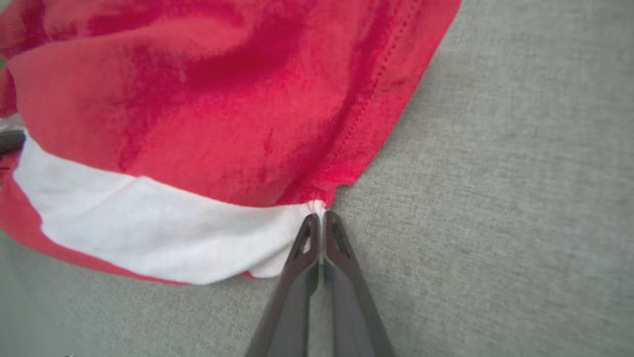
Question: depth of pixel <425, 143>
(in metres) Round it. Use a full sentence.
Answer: Pixel <425, 143> lies at roughly 0.10 meters from the camera.

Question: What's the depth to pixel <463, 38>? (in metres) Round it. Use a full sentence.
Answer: The depth of pixel <463, 38> is 0.11 meters.

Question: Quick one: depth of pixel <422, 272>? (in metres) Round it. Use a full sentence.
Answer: From the look of it, pixel <422, 272> is 0.08 meters from the camera.

